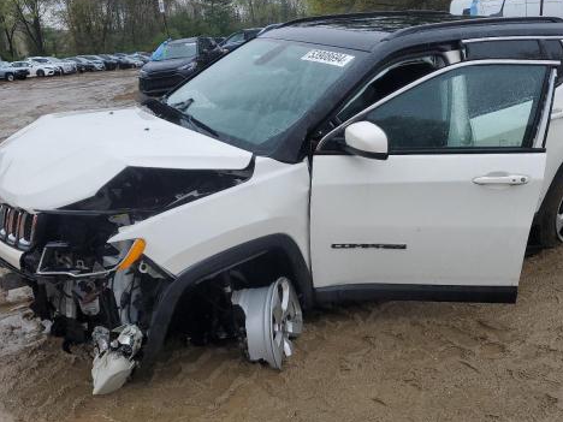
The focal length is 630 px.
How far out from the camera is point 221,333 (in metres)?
3.42

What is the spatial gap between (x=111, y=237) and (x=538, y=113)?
2418mm

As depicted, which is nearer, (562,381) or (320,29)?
(562,381)

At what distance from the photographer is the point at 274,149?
3.24 metres

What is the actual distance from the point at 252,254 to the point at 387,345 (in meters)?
1.04

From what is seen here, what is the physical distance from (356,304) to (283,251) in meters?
1.02

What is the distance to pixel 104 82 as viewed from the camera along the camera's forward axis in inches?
1244

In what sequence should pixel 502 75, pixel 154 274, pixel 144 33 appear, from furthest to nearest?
pixel 144 33 > pixel 502 75 > pixel 154 274

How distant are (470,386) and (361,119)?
1481 millimetres

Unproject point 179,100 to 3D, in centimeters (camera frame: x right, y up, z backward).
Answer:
(-67, 73, -417)

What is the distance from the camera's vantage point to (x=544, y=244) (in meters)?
4.61

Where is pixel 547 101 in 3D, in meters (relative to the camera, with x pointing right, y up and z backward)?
(1.53, 0.63, -3.55)

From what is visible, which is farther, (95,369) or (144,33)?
(144,33)

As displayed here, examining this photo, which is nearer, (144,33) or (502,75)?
(502,75)

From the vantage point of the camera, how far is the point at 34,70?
43.1m

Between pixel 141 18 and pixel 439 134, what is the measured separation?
76.0 metres

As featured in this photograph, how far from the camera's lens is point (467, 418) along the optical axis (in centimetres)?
296

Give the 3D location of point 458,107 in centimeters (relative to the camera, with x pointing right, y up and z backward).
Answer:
(99, 58, -348)

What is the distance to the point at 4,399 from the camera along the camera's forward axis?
3292mm

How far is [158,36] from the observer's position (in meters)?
71.0

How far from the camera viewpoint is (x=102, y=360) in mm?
2991

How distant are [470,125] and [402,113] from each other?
16.5 inches

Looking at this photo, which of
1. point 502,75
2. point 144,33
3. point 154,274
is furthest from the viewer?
point 144,33
